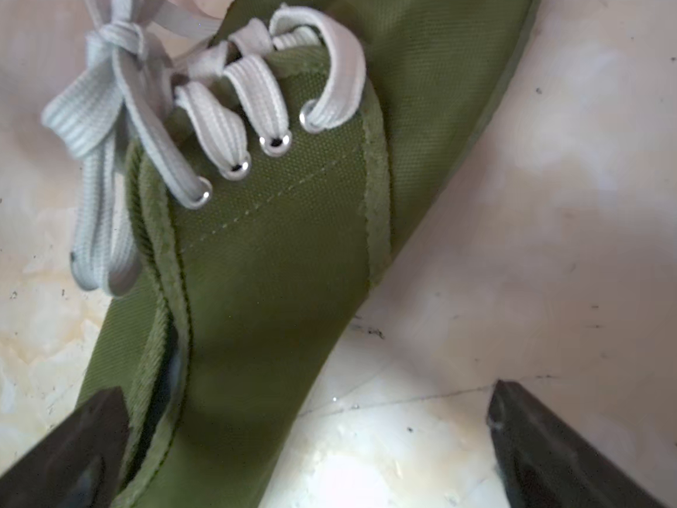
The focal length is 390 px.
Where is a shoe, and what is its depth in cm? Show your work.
Location: (238, 242)
Edges: (68, 88), (406, 240)
Size in the image = √((406 − 68)² + (240 − 88)²) = 371 px
Real size ≈ 9.8 cm
Depth = focal length × real size / size in the image = 390 × 9.8 / 371 = 10.3 cm
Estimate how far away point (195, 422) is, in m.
0.107
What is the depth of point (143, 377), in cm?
10.5
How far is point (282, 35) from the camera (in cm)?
11.0
